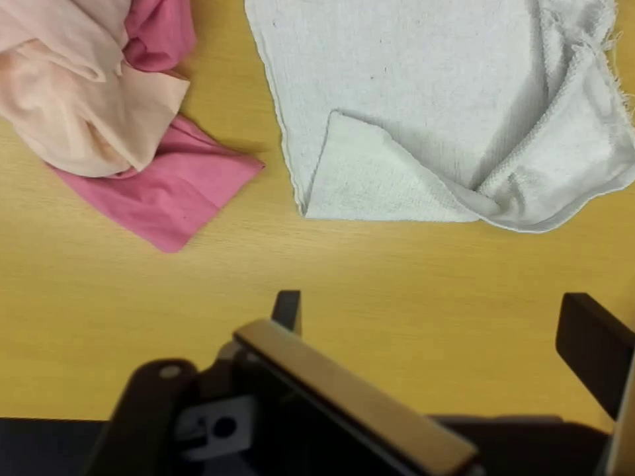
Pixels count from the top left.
Which is the more distant of the white cloth at <404, 72> and the surface at <471, 424>? I think the white cloth at <404, 72>.
In terms of depth, which comes first from the camera: the pink cloth at <179, 184> or the surface at <522, 318>? The pink cloth at <179, 184> is nearer the lens.
What's the camera depth reading for the surface at <467, 143> in inches? Roughly is fine. It's about 20 inches away.
